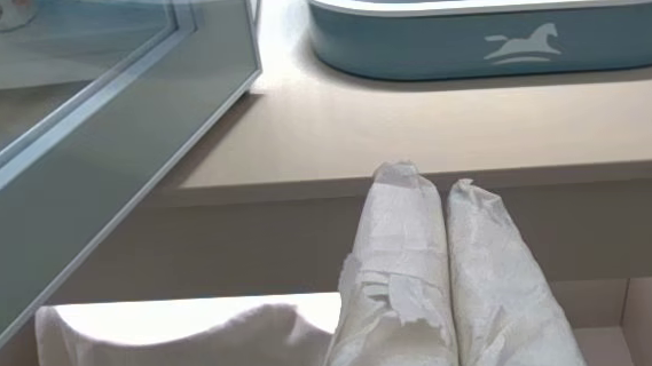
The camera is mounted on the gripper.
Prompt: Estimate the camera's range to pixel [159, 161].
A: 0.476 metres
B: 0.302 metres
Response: A

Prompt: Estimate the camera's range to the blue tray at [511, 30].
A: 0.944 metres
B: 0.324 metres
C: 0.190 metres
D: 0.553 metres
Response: D

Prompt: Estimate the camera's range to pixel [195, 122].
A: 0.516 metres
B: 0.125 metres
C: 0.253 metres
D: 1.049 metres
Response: A

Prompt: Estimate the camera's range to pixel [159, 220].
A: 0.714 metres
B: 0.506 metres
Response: B

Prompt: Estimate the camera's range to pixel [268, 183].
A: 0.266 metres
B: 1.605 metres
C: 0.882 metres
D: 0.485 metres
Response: D

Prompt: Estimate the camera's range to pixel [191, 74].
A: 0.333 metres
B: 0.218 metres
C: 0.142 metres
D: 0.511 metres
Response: D

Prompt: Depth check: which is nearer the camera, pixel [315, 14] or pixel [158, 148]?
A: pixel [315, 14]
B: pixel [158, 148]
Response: B

